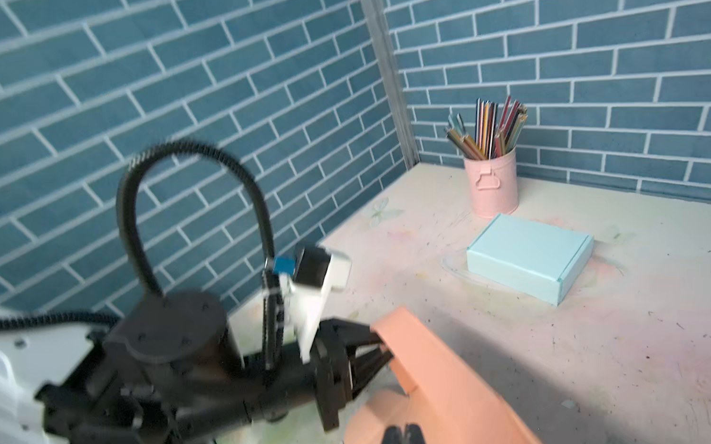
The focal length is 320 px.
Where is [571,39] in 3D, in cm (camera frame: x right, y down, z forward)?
(36.2, -28.4, 52.4)

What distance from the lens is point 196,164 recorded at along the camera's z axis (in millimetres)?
658

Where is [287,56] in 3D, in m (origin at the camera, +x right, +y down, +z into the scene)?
(-0.129, -0.310, 0.721)

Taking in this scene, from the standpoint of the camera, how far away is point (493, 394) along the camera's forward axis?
198 millimetres

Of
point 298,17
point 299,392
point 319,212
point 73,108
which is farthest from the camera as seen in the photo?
point 319,212

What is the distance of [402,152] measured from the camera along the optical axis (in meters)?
0.970

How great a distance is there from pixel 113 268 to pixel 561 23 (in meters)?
0.849

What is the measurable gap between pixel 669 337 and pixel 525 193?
356 millimetres

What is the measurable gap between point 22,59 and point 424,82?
69.1cm

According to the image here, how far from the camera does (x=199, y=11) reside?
62.1cm

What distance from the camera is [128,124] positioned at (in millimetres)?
592

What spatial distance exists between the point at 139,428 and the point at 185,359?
0.094 m

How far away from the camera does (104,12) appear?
1.828ft

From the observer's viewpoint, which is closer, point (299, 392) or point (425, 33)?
point (299, 392)

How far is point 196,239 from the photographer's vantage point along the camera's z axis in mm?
679

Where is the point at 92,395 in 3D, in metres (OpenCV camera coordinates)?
(-0.195, 0.123, 0.259)

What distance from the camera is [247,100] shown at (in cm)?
69.1

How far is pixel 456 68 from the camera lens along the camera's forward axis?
72.4 cm

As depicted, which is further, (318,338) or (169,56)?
(169,56)

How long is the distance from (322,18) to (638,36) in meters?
0.584

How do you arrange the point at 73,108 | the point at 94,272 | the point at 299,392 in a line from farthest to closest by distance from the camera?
the point at 94,272
the point at 73,108
the point at 299,392

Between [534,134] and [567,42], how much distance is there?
165mm

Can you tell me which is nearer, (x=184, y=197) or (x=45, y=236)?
(x=45, y=236)
